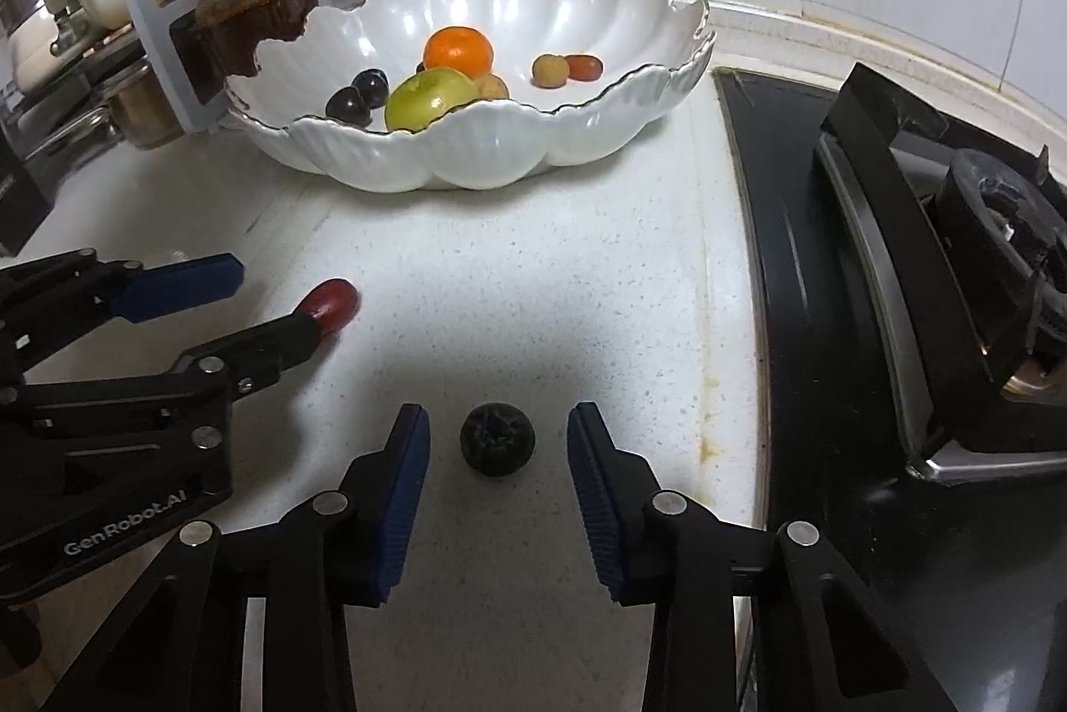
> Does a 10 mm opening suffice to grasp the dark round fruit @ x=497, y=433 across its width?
No
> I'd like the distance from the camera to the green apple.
About 201 mm
